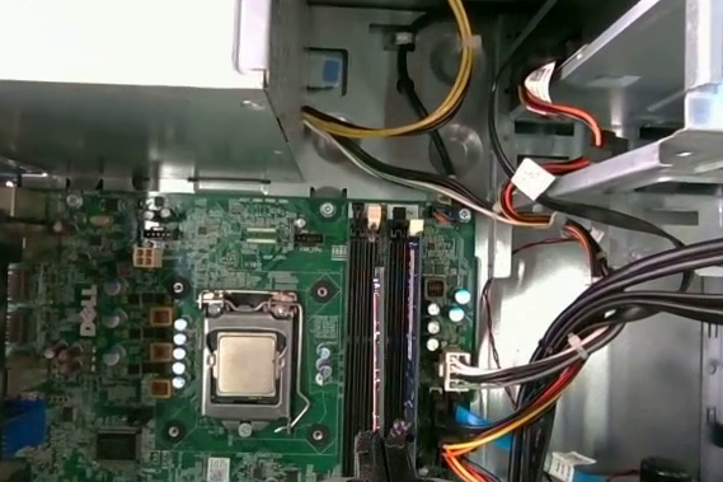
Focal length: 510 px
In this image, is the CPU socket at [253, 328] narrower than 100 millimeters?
yes
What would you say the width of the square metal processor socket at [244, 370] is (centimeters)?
3.1 centimeters
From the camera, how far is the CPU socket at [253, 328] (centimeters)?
25.8 centimeters
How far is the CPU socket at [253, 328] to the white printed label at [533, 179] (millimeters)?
151 millimeters
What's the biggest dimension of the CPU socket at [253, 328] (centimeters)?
7.0 centimeters
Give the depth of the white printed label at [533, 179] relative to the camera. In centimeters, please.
19.7 centimeters
